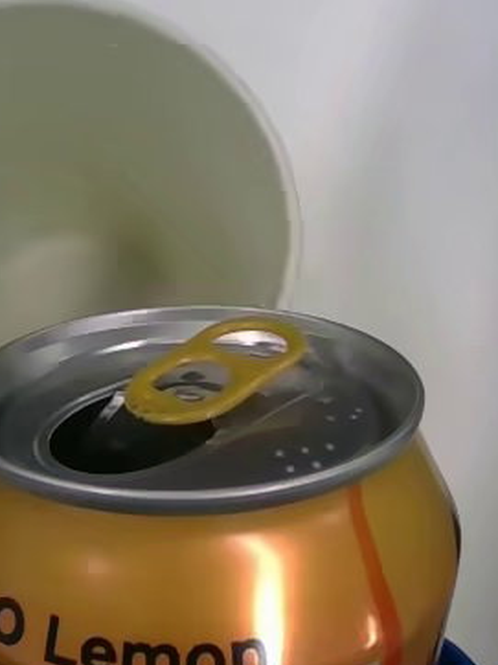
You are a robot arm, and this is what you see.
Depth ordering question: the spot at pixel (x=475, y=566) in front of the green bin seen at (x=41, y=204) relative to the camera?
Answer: no
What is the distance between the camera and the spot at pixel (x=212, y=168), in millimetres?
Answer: roughly 372 millimetres
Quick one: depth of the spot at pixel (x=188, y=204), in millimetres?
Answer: roughly 409 millimetres
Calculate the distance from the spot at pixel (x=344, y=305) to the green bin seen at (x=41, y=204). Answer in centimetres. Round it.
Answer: roughly 25 centimetres
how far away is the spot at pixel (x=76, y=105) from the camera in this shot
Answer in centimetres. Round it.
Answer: roughly 37 centimetres
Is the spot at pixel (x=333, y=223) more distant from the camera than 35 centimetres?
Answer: yes
